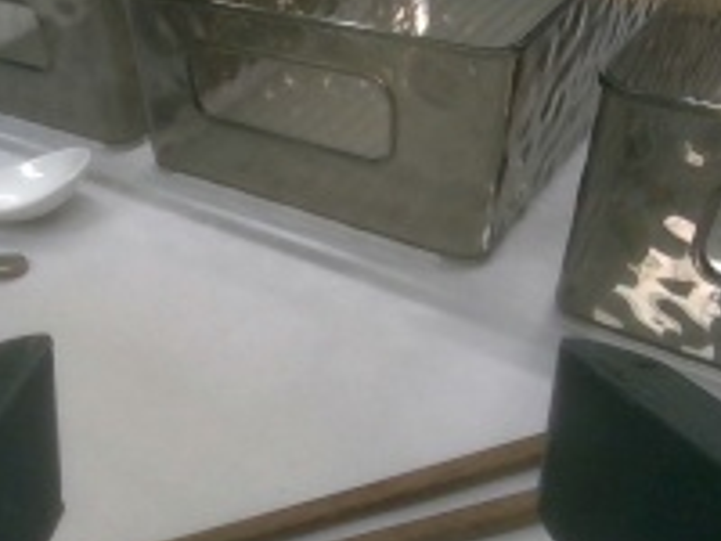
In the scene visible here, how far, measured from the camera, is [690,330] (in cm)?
23.4

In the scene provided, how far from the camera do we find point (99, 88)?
1.073ft

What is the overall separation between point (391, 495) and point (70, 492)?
8.7cm

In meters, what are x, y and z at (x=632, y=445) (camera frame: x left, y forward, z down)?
(-0.029, 0.088, 0.019)

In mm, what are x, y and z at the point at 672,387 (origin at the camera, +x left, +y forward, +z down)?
(-33, 91, 13)

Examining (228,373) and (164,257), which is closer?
(228,373)

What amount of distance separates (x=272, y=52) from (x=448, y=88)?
63mm

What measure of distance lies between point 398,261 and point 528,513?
10.8cm

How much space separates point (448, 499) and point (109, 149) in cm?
22.4

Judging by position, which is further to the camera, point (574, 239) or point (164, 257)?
point (164, 257)

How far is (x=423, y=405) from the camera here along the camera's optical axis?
230mm

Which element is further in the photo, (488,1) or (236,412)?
(488,1)

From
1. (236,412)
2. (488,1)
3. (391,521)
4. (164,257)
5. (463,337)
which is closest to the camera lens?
(391,521)

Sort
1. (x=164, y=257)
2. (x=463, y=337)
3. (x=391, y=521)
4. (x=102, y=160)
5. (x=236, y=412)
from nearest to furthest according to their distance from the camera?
(x=391, y=521)
(x=236, y=412)
(x=463, y=337)
(x=164, y=257)
(x=102, y=160)

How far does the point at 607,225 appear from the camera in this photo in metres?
0.230

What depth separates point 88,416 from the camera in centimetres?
22.4

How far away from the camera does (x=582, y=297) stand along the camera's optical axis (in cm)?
24.9

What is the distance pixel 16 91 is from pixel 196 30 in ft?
0.432

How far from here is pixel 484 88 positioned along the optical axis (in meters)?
0.240

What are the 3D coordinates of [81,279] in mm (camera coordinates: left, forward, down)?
(101, 274, 3)

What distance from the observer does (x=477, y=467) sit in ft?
0.684

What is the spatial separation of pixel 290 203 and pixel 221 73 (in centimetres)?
5.4

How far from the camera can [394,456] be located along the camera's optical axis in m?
0.216
